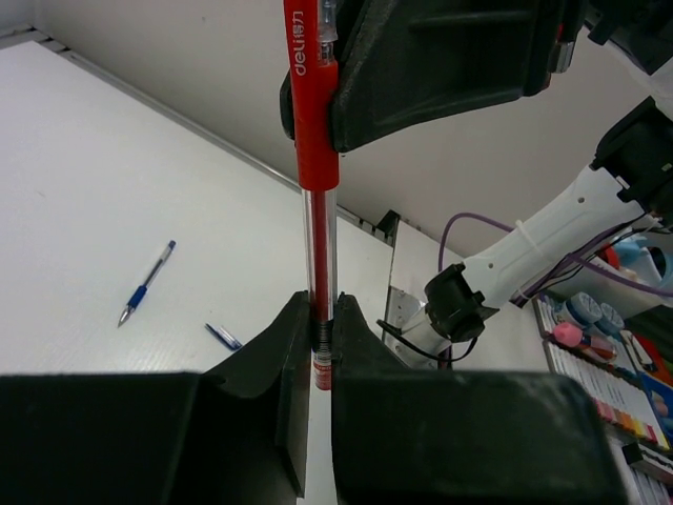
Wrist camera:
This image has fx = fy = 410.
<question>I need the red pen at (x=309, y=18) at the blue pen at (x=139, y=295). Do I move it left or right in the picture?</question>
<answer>left</answer>
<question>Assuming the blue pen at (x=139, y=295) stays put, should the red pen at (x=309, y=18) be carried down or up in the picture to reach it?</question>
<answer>down</answer>
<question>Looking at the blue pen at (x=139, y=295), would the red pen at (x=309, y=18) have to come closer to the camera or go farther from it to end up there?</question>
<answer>farther</answer>
